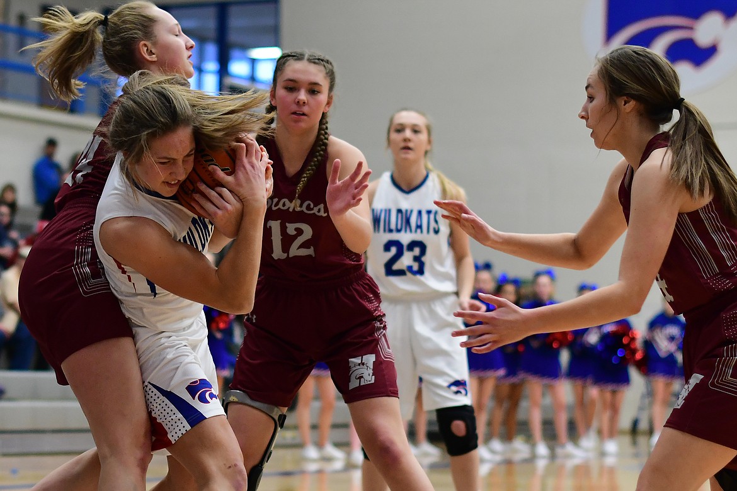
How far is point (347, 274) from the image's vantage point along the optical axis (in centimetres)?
639

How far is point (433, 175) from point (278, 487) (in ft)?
7.25

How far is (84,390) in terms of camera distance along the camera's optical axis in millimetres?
4585

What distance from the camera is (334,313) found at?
6241 millimetres

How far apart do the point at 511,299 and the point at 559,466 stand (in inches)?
159

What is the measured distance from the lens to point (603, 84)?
16.5ft

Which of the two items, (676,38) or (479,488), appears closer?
(479,488)

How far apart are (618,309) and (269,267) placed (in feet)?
7.12

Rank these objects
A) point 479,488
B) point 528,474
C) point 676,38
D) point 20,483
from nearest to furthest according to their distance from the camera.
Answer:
point 479,488 → point 20,483 → point 528,474 → point 676,38

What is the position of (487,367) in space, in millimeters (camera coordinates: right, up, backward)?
(1177, -1208, -16405)

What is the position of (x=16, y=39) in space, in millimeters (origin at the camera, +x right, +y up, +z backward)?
(-5577, 3271, -26372)

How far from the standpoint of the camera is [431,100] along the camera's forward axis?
2417 cm

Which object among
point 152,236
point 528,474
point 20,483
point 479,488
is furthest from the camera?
point 528,474

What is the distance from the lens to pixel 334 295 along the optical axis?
20.7ft

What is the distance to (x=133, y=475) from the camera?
14.6 feet

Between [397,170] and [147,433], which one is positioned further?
[397,170]

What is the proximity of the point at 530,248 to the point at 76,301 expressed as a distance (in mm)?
1762

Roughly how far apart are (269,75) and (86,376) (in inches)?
1205

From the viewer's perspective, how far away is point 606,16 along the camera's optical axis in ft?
73.6

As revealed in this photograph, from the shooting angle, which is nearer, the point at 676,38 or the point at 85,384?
the point at 85,384

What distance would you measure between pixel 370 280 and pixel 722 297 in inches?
84.0

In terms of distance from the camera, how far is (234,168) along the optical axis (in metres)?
4.76

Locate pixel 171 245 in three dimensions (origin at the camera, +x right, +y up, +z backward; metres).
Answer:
(-0.54, 0.00, -4.57)
